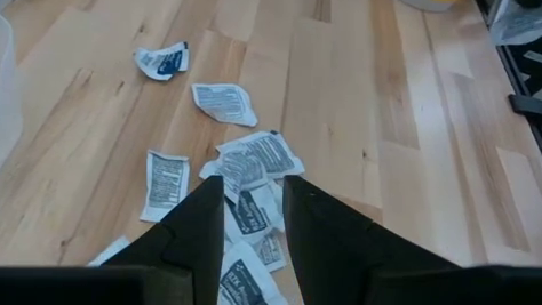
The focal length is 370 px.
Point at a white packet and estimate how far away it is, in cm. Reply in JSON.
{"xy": [221, 98], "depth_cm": 31.3}
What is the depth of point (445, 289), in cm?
4.1
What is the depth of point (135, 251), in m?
0.063
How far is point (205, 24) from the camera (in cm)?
37.2
